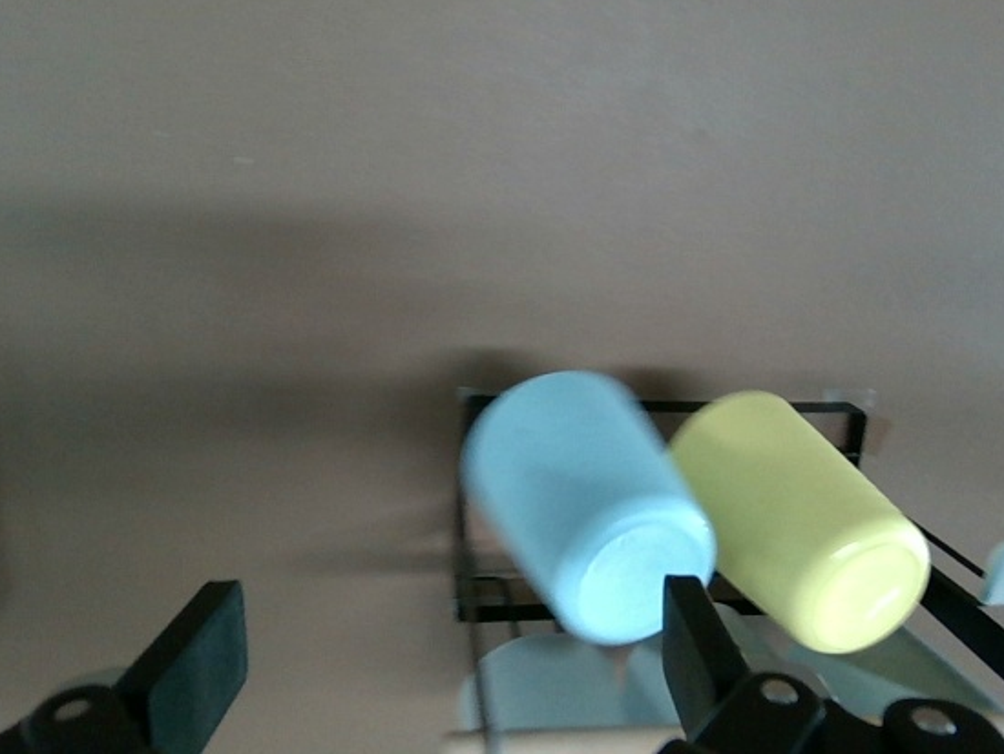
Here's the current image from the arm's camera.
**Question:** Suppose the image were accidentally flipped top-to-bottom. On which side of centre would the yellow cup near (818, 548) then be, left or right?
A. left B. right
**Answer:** B.

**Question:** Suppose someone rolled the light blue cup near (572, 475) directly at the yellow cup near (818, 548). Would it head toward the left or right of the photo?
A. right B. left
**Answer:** A.

